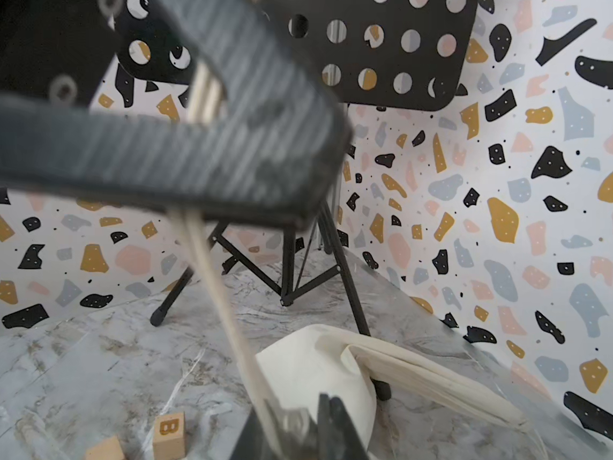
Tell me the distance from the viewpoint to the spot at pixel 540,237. 46.7 cm.
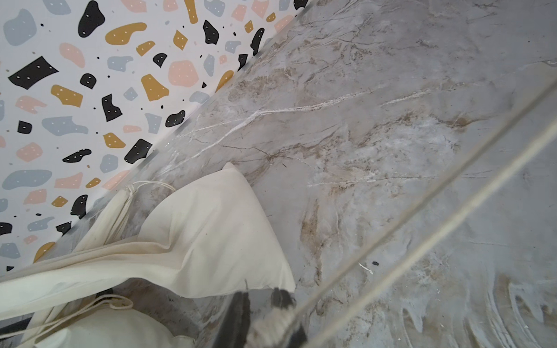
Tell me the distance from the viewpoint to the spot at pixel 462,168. 29.1 cm.
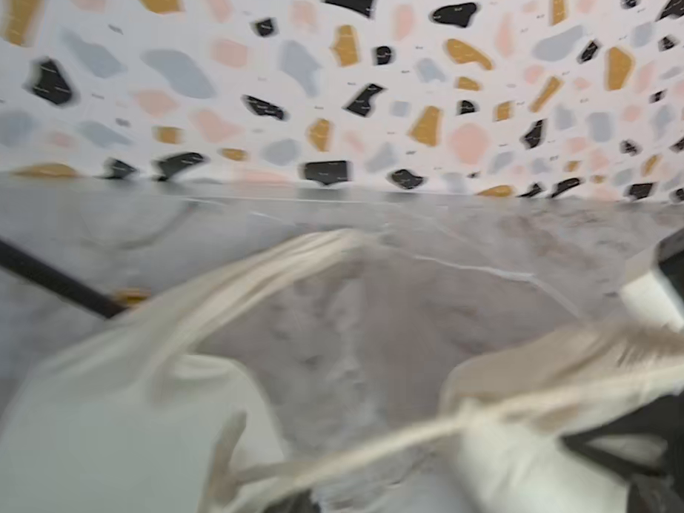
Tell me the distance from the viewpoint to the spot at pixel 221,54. 47.5 cm.
